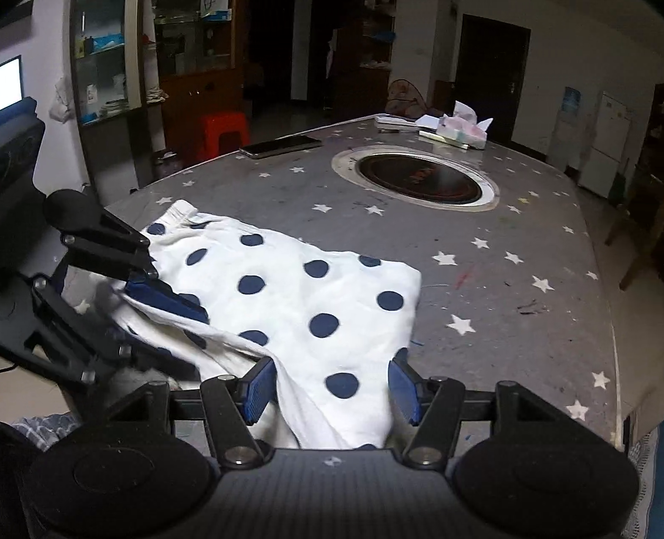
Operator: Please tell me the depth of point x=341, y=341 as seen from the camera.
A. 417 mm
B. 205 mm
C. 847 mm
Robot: B.
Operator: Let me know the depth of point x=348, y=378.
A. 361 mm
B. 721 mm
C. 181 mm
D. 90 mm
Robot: C.
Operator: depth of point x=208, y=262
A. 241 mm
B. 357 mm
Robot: A.
